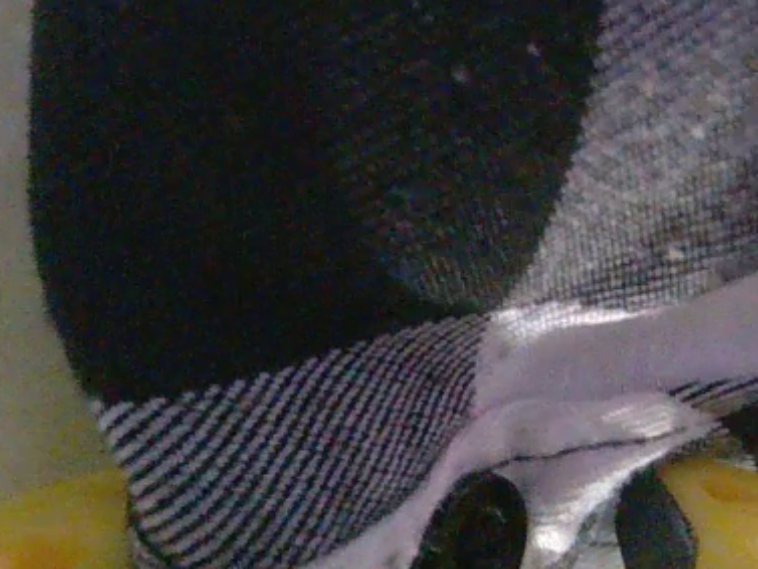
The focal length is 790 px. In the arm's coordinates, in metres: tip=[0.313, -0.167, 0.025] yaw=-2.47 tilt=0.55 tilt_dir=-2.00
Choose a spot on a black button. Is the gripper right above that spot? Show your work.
Black button: pixel (475, 543)
Where the gripper would land: (429, 439)
Error right in the picture ≈ -0.008 m (as if seen from straight overhead; perspective puts the point's pixel right of the landing spot)
Error up in the picture ≈ 0.003 m
Picture right, in the arm's axes = (cos(yaw), sin(yaw)) = (cos(-2.47), sin(-2.47)) = (-0.783, -0.622)
Picture up, in the arm's axes = (-sin(yaw), cos(yaw)) = (0.622, -0.783)
Move = error right × picture right + error up × picture up = -0.008 × (-0.783, -0.622) + 0.003 × (0.622, -0.783) = (0.008, 0.003) m
Goal = tip + move = (0.313, -0.167) + (0.008, 0.003) = (0.321, -0.164) m
Length of the move = √(0.008² + 0.003²) = 0.009 m
Lined up (within 0.02 m)? 0.009 < 0.02, so yes
